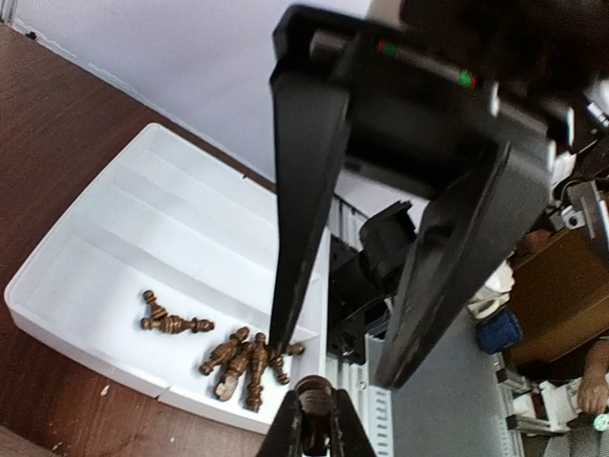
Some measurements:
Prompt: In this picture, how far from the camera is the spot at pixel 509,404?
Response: 55.8 cm

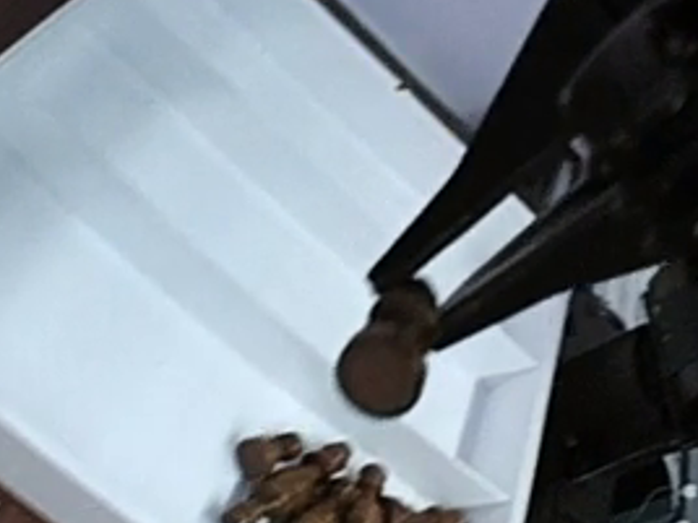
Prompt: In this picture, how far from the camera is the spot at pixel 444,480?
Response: 35.6 cm

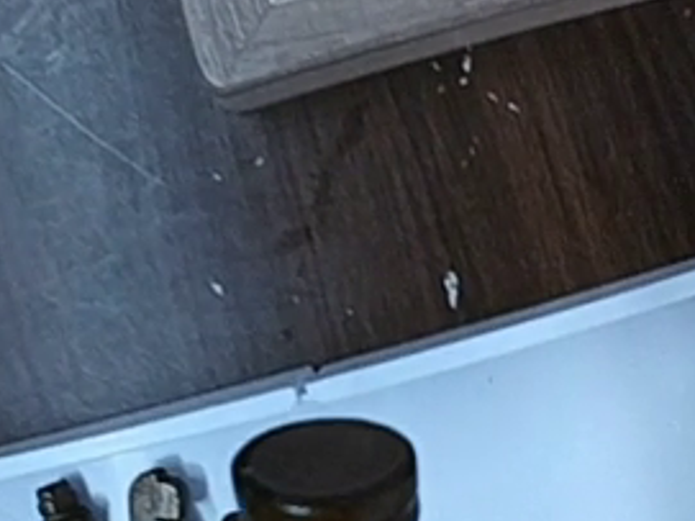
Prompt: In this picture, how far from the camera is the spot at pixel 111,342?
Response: 24.0 cm

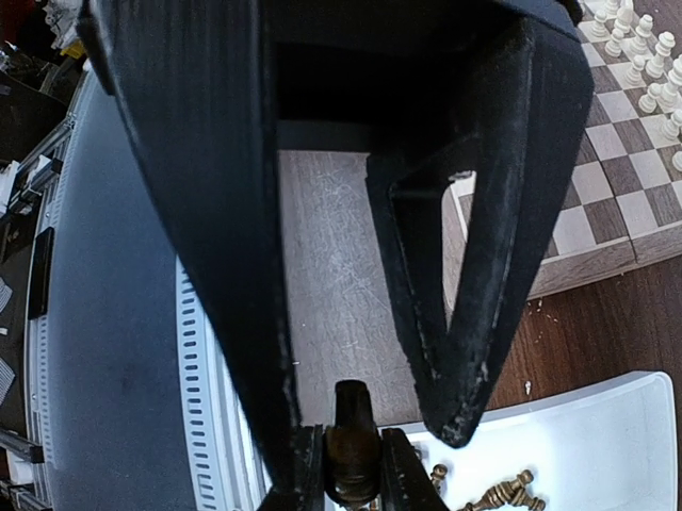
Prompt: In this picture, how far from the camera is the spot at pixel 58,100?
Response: 122.0 cm

